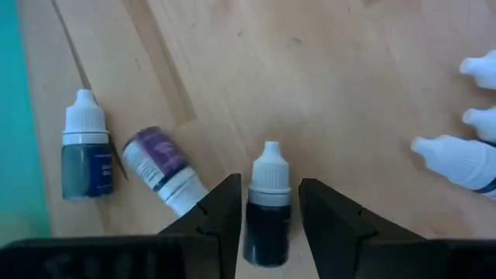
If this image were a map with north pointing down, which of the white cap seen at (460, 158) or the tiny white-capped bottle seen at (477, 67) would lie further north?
the white cap
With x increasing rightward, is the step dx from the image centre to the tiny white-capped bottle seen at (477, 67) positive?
yes
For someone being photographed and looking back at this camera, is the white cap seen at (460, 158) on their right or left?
left
